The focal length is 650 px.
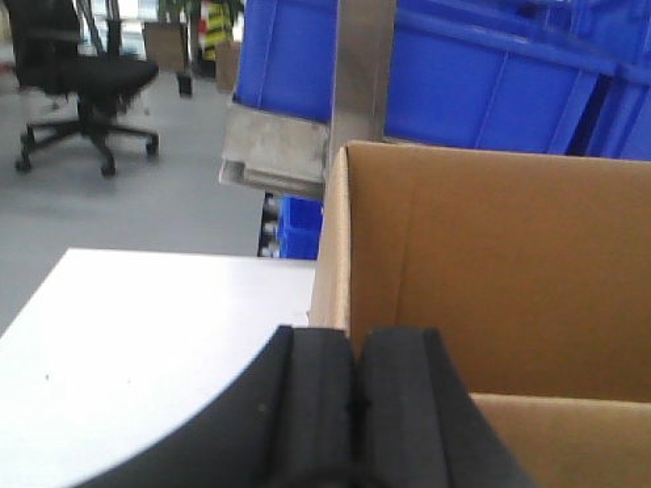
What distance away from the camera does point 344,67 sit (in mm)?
676

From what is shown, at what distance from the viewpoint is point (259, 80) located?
0.810m

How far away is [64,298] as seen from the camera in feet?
2.460

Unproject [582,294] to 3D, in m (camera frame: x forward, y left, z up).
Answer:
(0.482, -0.193, -0.038)

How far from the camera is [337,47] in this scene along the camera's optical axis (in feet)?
2.196

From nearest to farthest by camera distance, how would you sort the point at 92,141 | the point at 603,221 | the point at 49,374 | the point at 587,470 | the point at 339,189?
the point at 587,470 → the point at 339,189 → the point at 603,221 → the point at 49,374 → the point at 92,141

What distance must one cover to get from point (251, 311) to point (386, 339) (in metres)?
0.652

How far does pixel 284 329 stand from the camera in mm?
113

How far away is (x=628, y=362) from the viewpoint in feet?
1.651

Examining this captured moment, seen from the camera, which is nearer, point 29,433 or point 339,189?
point 339,189

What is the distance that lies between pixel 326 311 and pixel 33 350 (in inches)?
20.67

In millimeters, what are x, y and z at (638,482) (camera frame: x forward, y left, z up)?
(191, -93, -71)

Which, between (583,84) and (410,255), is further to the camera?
(583,84)

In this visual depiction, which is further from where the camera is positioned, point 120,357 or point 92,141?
point 92,141

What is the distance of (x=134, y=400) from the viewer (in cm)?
60.5

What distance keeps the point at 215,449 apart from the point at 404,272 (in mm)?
413

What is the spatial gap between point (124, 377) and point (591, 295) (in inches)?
17.02

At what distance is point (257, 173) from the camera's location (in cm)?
85.5

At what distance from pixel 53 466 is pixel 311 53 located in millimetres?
531

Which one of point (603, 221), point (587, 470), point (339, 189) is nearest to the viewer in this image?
point (587, 470)

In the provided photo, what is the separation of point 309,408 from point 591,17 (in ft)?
3.469

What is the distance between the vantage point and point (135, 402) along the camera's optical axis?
605 mm

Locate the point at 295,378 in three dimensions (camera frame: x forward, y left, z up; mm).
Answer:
(96, 4, -20)
